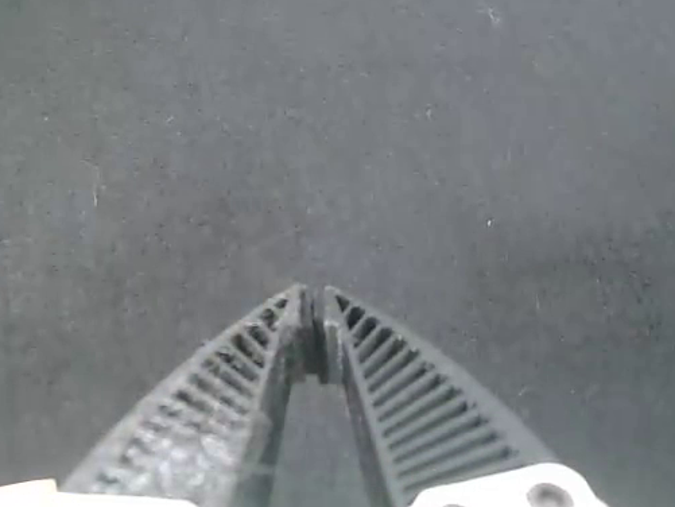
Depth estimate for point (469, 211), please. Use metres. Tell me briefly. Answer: The distance from the camera to point (469, 211) is 0.202 m.
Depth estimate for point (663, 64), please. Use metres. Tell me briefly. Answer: The distance from the camera to point (663, 64) is 0.209 m.
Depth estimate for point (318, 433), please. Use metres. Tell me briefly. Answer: The distance from the camera to point (318, 433) is 0.187 m.
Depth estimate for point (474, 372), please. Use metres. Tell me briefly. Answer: The distance from the camera to point (474, 372) is 0.186 m.
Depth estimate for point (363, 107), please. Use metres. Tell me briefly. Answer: The distance from the camera to point (363, 107) is 0.221 m.
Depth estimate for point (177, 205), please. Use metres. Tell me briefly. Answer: The distance from the camera to point (177, 205) is 0.219 m.
